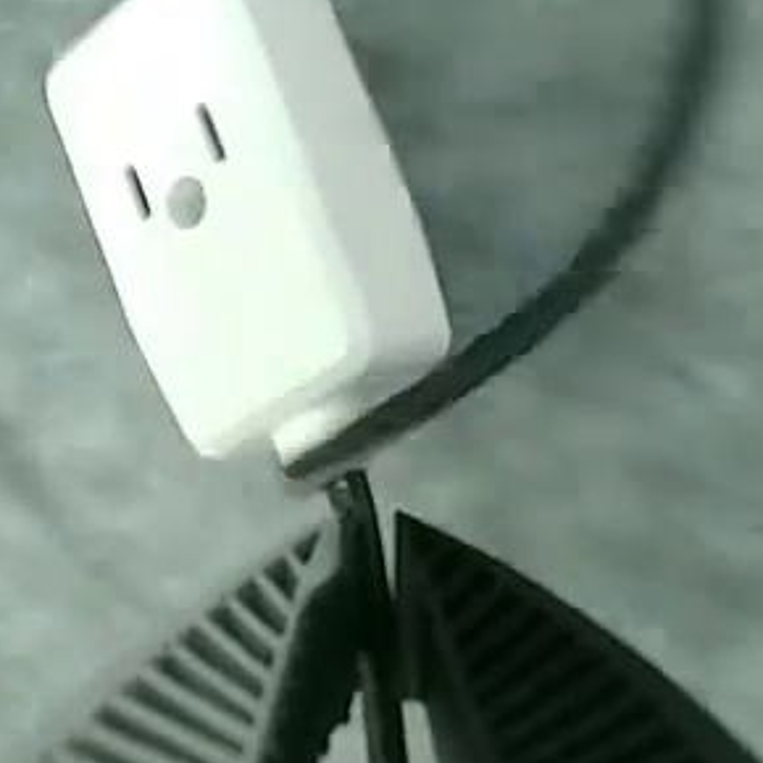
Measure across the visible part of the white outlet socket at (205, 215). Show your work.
True size ≈ 3.4 cm
Opposite edges: (106, 257), (388, 139)
Size in pixels = sqrt((388 - 106)^2 + (257 - 139)^2) = 306 px
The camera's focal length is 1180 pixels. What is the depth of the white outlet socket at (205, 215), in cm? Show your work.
Depth = focal length * true size / size in pixels = 1180 * 3.4 / 306 = 13.1 cm
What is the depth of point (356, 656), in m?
0.119
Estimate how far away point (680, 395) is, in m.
0.153
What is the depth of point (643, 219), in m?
0.150
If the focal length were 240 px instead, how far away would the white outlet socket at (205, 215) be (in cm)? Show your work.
Depth = focal length * true size / size in pixels = 240 * 3.4 / 306 = 2.7 cm
